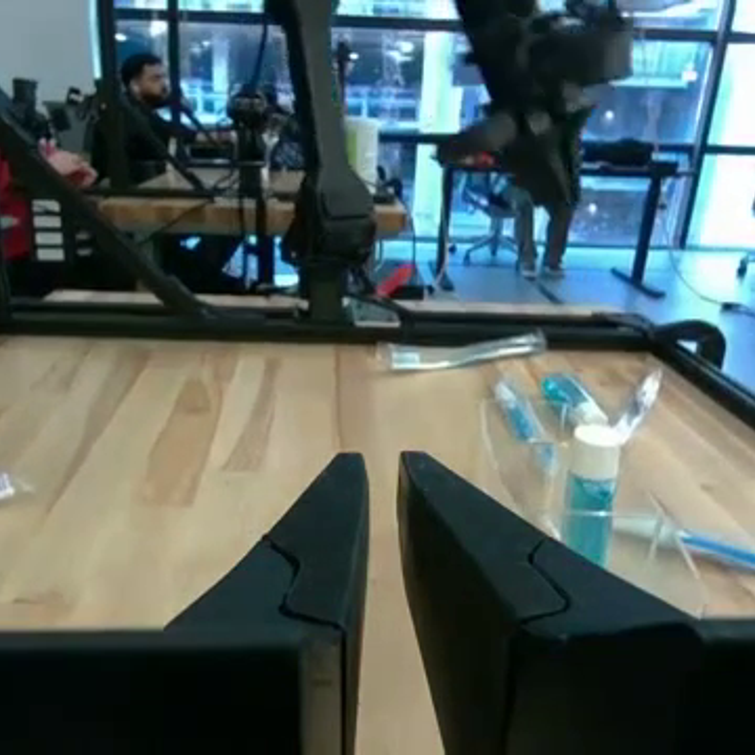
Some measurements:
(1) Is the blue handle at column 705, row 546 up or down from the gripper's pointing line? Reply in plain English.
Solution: In the gripper frame, the vertical direction toward the blue handle at column 705, row 546 is down.
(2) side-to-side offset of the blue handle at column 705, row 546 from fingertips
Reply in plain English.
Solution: The left/right gap between the gripper fingers and the blue handle at column 705, row 546 measures 21.3cm right.
